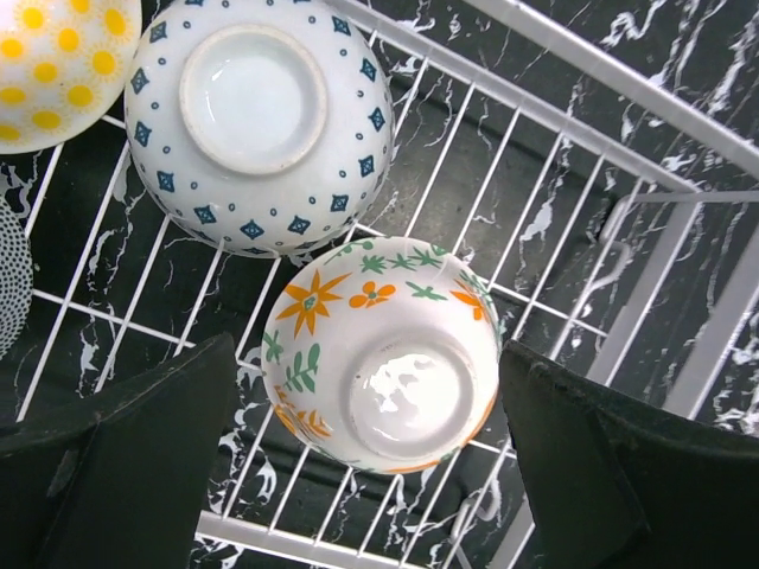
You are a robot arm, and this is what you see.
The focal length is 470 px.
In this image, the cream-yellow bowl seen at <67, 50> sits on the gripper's left.
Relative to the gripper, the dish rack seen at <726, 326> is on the right.
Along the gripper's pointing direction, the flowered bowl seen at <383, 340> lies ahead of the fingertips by 1.9 cm.
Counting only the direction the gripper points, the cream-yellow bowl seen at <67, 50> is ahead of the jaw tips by 9.1 cm.
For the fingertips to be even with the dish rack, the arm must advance 3.4 cm.
